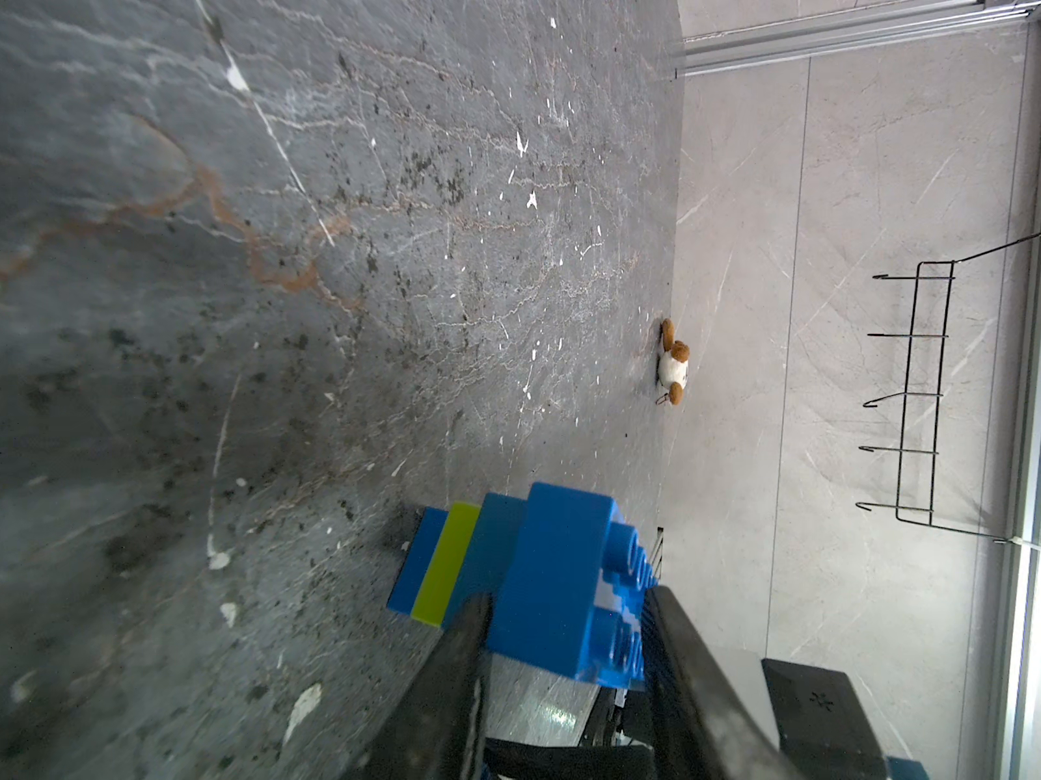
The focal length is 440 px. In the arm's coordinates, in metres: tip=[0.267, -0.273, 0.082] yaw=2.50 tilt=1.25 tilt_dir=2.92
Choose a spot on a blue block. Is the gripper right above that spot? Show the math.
Blue block: pixel (546, 582)
Spot straight below the gripper: (568, 619)
Offset right in the image ~ 0.000 m
Offset up in the image ~ 0.006 m
Image right, in the arm's axes = (cos(yaw), sin(yaw)) = (cos(2.50), sin(2.50)) = (-0.801, 0.598)
Image up, in the arm's axes = (-sin(yaw), cos(yaw)) = (-0.598, -0.801)
Move = offset right * image right + offset up * image up = 0.000 * (-0.801, 0.598) + 0.006 * (-0.598, -0.801) = (-0.004, -0.005) m
Goal = tip + move = (0.267, -0.273) + (-0.004, -0.005) = (0.263, -0.278) m
Length of the move = sqrt((-0.004)**2 + (-0.005)**2) = 0.006 m
Lined up (within 0.02 m)? 0.006 < 0.02, so yes
